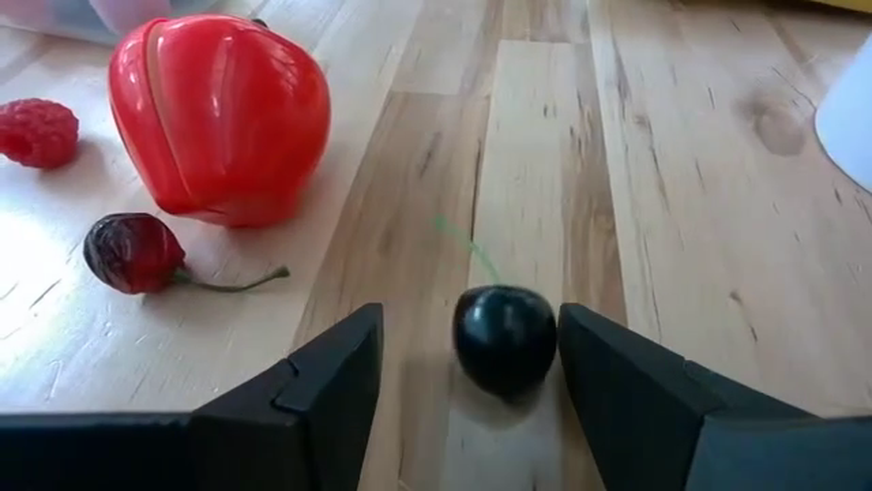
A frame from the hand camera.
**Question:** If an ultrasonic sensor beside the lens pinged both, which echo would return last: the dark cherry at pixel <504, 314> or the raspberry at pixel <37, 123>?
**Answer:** The raspberry

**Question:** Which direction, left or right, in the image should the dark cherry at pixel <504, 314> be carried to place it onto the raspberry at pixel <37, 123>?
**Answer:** Left

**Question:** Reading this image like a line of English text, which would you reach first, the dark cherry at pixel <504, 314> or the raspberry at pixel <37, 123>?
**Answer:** The raspberry

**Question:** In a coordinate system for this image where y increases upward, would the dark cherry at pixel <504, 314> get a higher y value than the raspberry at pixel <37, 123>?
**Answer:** No

